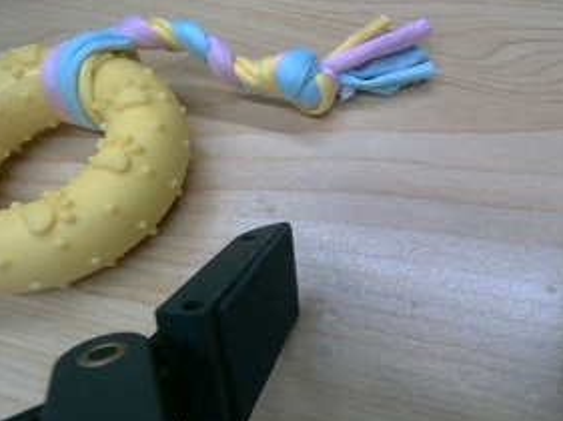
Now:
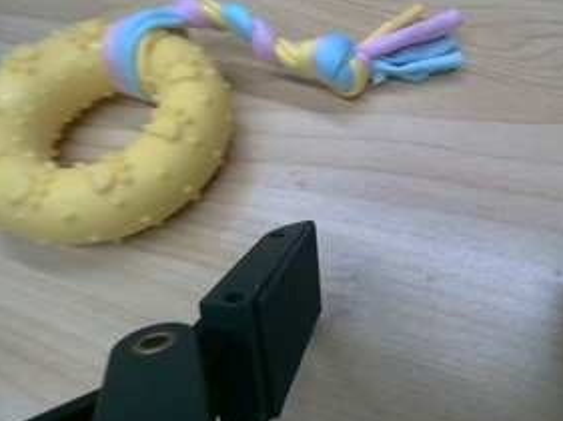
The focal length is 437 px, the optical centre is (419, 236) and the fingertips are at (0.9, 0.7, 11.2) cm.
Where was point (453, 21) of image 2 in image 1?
[422, 30]
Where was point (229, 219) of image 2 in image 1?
[191, 254]
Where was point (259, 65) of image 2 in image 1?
[219, 86]
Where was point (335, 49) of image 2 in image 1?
[298, 65]
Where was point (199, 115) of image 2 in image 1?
[151, 142]
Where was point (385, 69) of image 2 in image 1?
[353, 83]
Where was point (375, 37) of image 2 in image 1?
[341, 50]
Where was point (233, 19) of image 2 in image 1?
[186, 38]
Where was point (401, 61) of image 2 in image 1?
[370, 74]
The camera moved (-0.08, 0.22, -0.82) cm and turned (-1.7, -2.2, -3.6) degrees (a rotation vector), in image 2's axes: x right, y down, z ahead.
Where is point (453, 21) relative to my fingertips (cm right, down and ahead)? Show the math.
Match in image 1: (422, 30)
Lens distortion: small
Without the rotation = (422, 30) rotated by (1.7, 2.2, 3.6) degrees = (453, 15)
Disparity in y = 15 − 21 = -6 px, too small to triangulate
Estimated depth ≈ 13.9 cm
Right of the camera = (x − centre x) × depth ÷ focal length = (453 − 419) × 13.9 ÷ 437 = 1.1 cm
Down from the camera = (y − centre y) × depth ÷ focal length = (21 − 236) × 13.9 ÷ 437 = -6.8 cm
From the fingertips = (right, down, depth) − fingertips = (1.1, -6.8, 13.9) − (0.9, 0.7, 11.2) = (0.2, -7.5, 2.7) cm
Between the fingers? no
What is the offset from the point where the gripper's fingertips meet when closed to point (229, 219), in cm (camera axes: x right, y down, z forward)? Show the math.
Match in image 1: (191, 254)
Lens distortion: small
Without the rotation = (191, 254) rotated by (1.7, 2.2, 3.6) degrees = (212, 227)
Disparity in x = 212 − 229 = -17 px
Pixels from centre = 212 − 419 = -207 px
Depth = (focal length × move right − pixels from centre × move ahead) ÷ disparity = (437 × (-0.08) − (-207) × (-0.82)) ÷ (-17) = (-34.96 − 169.74) ÷ (-17) = -204.7 ÷ (-17) = 12.0 cm
Right of the camera = (x − centre x) × depth ÷ focal length = (229 − 419) × 12.0 ÷ 437 = -5.2 cm
Down from the camera = (y − centre y) × depth ÷ focal length = (219 − 236) × 12.0 ÷ 437 = -0.5 cm
From the fingertips = (right, down, depth) − fingertips = (-5.2, -0.5, 12.0) − (0.9, 0.7, 11.2) = (-6.1, -1.2, 0.8) cm
Between the fingers? no
